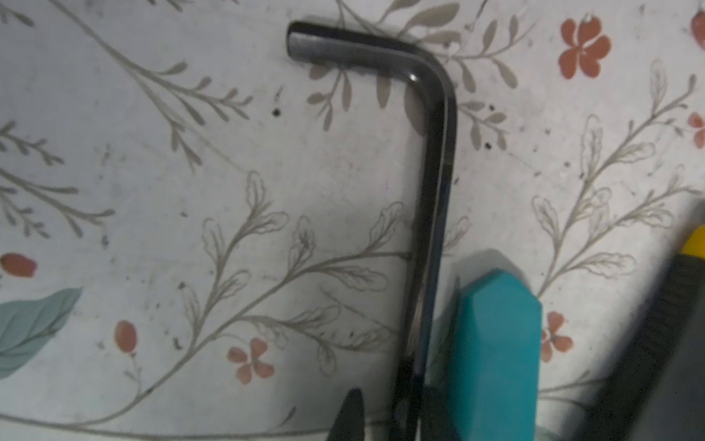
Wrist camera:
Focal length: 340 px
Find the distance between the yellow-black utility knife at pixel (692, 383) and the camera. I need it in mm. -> 84 millimeters.
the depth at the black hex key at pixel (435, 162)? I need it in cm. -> 9 centimeters.
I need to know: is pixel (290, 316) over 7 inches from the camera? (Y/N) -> N.
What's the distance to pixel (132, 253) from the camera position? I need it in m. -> 0.10 meters.
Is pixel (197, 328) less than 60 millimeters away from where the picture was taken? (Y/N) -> N.
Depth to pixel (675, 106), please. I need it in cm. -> 9 centimeters.
